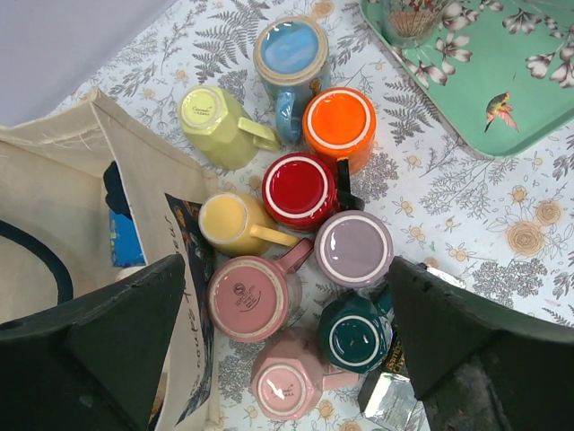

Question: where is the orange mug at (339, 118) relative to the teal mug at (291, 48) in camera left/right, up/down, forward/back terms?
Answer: Right by 5.3 cm, then down by 7.4 cm, then forward by 1.1 cm.

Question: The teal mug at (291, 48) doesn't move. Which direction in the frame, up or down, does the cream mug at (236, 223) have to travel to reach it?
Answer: Up.

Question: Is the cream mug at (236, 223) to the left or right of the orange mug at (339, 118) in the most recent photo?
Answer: Left.

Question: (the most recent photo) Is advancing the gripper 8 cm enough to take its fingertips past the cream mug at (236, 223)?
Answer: Nope.

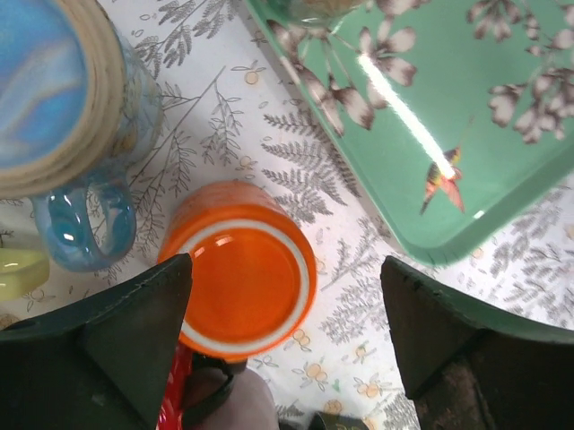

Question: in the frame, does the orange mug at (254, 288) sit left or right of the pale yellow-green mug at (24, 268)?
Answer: Right.

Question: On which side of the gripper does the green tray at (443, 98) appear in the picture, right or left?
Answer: Right.

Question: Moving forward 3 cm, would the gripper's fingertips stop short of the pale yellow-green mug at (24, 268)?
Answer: Nope.

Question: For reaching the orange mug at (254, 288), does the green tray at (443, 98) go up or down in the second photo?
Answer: Down.

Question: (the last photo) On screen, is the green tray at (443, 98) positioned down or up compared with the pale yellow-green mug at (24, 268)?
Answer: Up.

